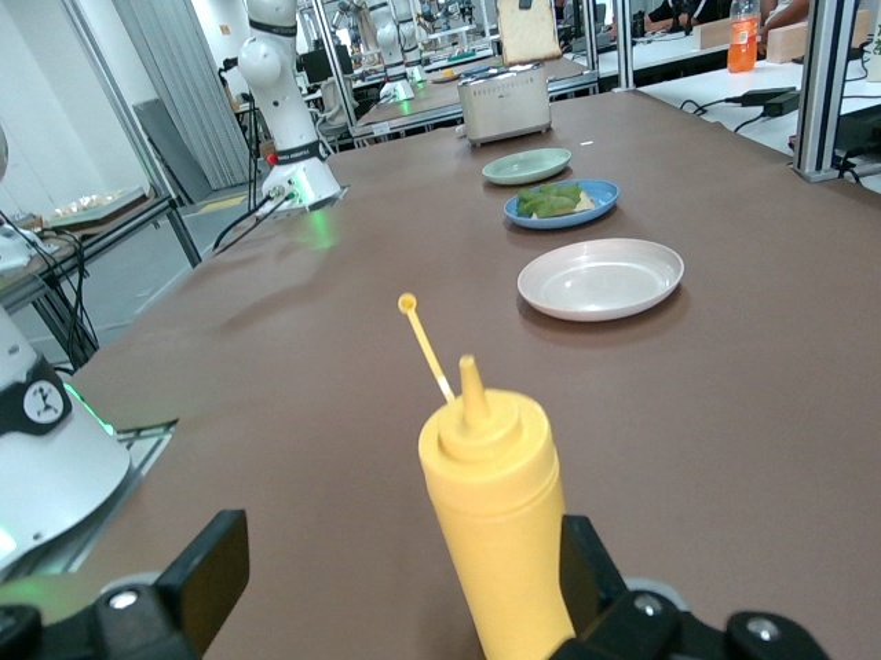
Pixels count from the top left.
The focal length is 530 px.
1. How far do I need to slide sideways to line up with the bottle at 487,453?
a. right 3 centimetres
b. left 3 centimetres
a
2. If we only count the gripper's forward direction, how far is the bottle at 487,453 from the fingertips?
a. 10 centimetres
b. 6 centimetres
b
